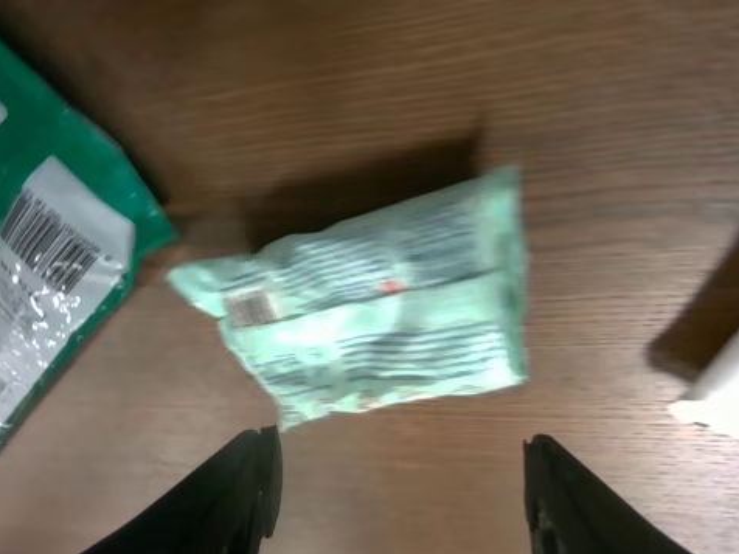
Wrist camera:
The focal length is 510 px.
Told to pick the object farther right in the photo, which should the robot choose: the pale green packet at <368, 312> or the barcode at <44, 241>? the pale green packet
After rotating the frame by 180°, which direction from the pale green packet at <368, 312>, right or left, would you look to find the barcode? right
